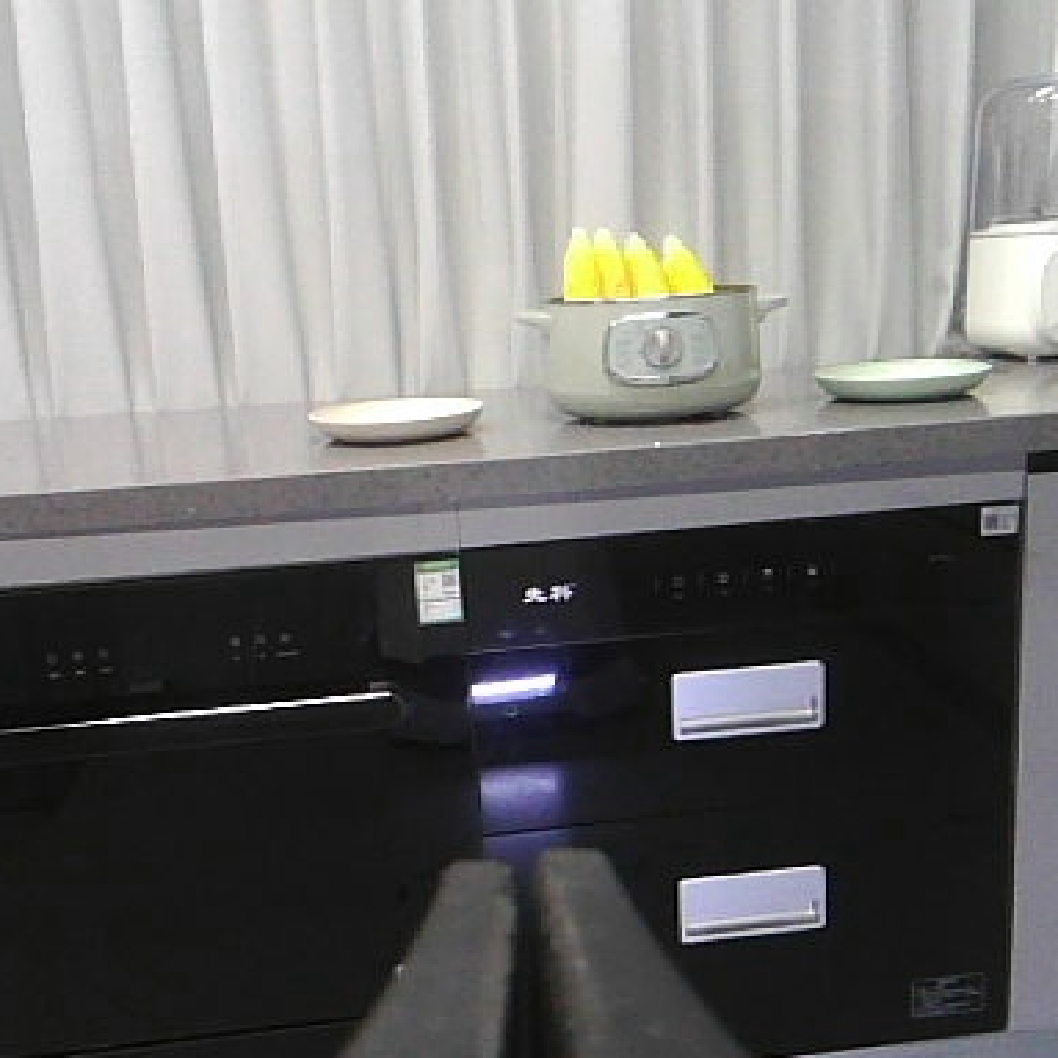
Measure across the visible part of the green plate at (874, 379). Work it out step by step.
True size ≈ 17.7 cm
Edges: (816, 379), (982, 379)
Size in pixels = 982 - 816 = 166 px
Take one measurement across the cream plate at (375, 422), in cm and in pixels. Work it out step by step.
True size ≈ 17.8 cm
Edges: (310, 422), (476, 422)
Size in pixels = 476 - 310 = 166 px
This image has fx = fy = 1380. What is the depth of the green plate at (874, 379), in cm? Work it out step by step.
Depth = focal length * true size / size in pixels = 1380 * 17.7 / 166 = 147.1 cm
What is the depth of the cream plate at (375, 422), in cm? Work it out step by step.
Depth = focal length * true size / size in pixels = 1380 * 17.8 / 166 = 148.0 cm
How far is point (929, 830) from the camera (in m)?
1.519
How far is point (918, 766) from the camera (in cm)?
149.7
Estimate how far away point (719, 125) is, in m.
1.903
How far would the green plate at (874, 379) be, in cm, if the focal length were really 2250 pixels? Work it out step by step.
Depth = focal length * true size / size in pixels = 2250 * 17.7 / 166 = 239.9 cm
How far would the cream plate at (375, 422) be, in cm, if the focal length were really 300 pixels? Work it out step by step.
Depth = focal length * true size / size in pixels = 300 * 17.8 / 166 = 32.2 cm
